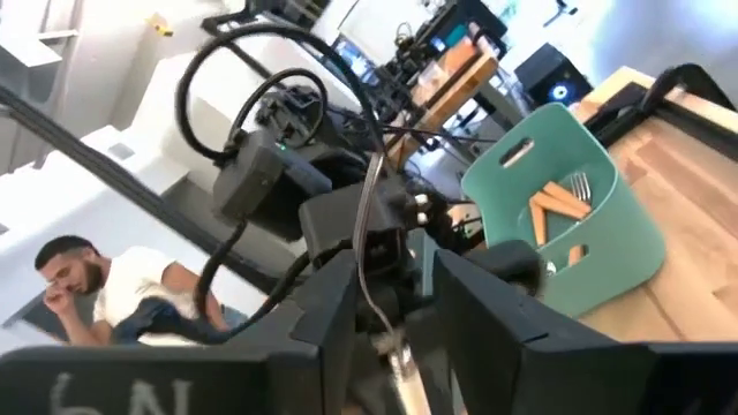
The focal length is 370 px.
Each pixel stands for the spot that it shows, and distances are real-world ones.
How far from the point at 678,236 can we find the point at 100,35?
152.89 inches

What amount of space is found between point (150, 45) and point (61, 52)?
0.749 metres

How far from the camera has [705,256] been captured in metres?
0.353

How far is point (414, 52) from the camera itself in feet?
7.803

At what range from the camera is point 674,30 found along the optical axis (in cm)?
211.4

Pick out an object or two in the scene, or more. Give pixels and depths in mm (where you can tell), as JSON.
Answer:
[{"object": "green bin", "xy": [558, 213], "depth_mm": 549}, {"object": "person", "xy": [110, 293]}]

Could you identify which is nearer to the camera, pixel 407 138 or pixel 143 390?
pixel 143 390

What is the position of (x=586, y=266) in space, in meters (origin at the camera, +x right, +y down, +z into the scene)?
(0.215, 0.059, 0.368)

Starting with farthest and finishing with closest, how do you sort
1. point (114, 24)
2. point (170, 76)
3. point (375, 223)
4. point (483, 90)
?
point (170, 76) → point (114, 24) → point (483, 90) → point (375, 223)

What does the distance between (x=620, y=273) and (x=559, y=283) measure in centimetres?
5.7

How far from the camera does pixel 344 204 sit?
0.638 ft

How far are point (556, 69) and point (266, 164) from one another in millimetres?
1940

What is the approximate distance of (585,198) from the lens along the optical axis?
0.522 metres

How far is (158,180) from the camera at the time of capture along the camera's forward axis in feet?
11.622

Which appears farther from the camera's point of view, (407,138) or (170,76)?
(170,76)

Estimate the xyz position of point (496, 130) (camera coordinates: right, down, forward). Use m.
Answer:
(0.953, -0.564, 2.778)

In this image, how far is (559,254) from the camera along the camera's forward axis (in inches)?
14.26

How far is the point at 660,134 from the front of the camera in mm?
497
